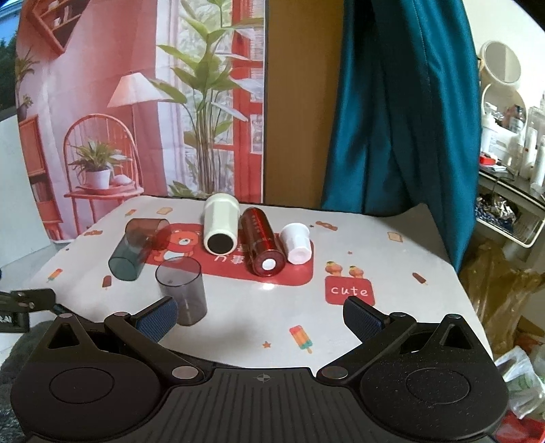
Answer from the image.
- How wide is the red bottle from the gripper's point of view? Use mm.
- 57 millimetres
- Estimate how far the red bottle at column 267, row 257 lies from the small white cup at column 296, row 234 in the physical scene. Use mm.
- 87 millimetres
